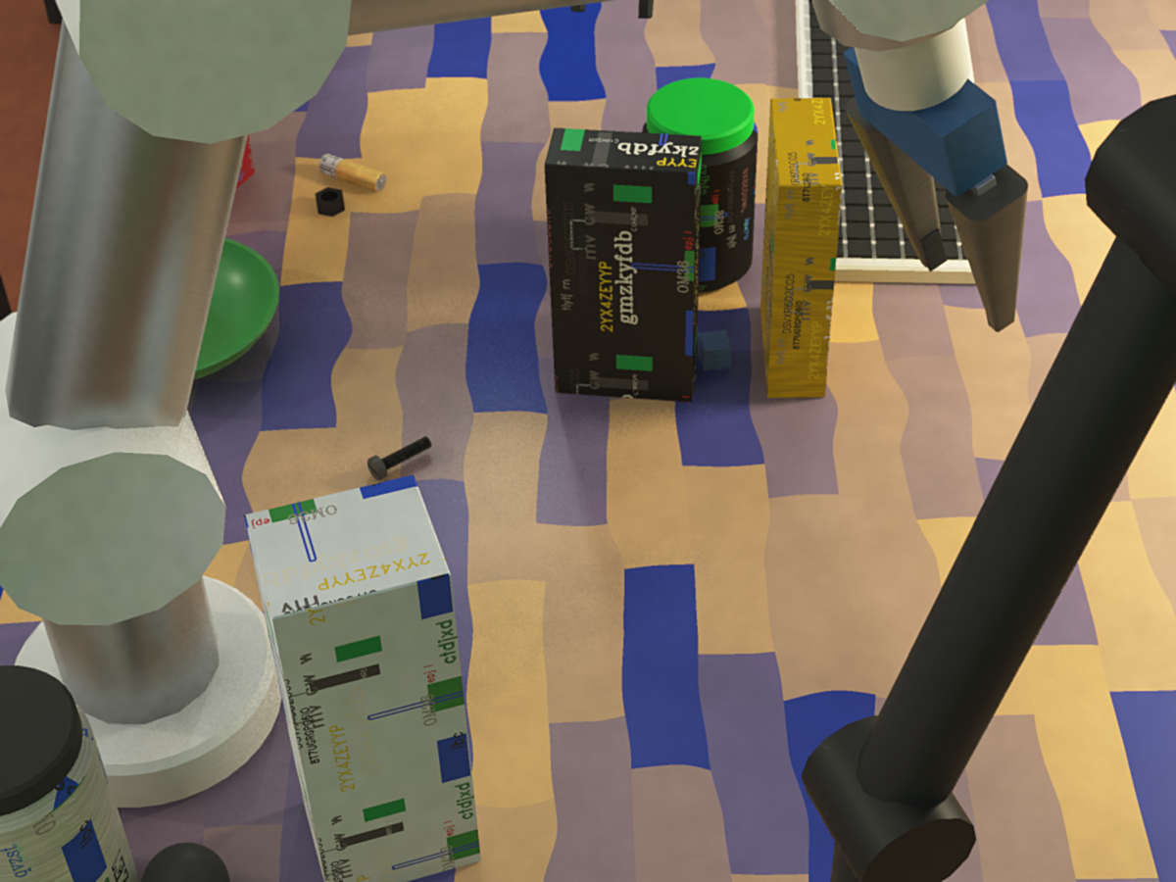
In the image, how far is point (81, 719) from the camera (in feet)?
2.89

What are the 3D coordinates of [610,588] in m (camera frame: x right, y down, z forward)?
(0.013, 0.084, 1.110)

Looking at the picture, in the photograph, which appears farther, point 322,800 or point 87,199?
point 322,800

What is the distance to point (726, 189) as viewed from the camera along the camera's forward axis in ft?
4.07

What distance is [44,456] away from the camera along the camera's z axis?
860 mm

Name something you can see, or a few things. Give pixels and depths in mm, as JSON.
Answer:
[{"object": "battery", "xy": [353, 172], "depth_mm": 1388}, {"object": "bolt", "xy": [396, 458], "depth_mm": 1177}]

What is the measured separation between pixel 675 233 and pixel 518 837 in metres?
0.36

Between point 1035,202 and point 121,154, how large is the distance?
2.510 ft

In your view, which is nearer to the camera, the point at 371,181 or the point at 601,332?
the point at 601,332

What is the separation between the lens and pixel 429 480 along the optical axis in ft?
3.86

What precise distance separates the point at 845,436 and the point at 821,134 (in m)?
0.19

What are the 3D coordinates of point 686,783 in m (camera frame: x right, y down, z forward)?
(0.051, 0.178, 1.010)

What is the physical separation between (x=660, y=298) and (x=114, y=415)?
0.40 meters

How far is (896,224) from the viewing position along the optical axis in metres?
1.32

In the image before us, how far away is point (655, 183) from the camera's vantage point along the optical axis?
3.638 feet

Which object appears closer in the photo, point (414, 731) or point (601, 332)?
point (414, 731)

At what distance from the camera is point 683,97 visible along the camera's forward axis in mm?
1243

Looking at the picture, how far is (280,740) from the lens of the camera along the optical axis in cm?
103.7
